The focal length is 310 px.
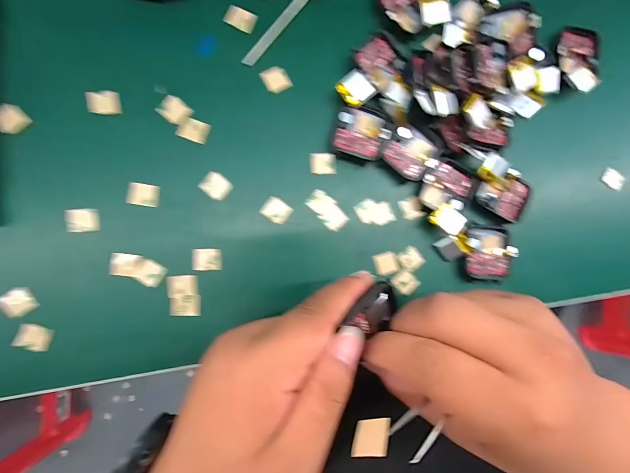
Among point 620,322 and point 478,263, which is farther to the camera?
point 620,322

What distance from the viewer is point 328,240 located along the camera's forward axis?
242mm

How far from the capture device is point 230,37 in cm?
23.5

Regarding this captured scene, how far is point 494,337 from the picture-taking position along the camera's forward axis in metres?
0.136

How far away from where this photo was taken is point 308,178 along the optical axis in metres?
0.242

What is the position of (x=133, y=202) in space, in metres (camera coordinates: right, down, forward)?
(-0.127, -0.024, 0.220)

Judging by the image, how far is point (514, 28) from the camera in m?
0.245

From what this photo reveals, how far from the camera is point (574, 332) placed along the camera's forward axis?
111.1cm

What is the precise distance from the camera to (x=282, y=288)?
23.6cm

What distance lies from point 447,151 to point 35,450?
99.8 centimetres

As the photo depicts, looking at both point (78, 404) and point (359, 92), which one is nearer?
point (359, 92)

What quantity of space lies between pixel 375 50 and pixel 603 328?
1263mm

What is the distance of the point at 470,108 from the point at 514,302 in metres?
0.143

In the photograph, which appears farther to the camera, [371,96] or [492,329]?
[371,96]

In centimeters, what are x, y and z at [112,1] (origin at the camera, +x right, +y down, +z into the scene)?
(-14.3, -16.6, 22.2)

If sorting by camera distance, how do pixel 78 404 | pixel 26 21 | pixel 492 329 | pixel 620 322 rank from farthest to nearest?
pixel 620 322 → pixel 78 404 → pixel 26 21 → pixel 492 329

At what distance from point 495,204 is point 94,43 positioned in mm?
322

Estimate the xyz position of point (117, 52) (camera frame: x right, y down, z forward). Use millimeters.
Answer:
(-141, -131, 224)

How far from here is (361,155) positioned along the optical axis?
238 mm

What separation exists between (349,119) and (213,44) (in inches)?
4.49

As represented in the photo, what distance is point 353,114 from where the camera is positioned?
243 millimetres

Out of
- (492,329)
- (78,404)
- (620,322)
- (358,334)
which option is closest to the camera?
(492,329)

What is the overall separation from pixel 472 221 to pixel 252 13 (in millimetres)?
234
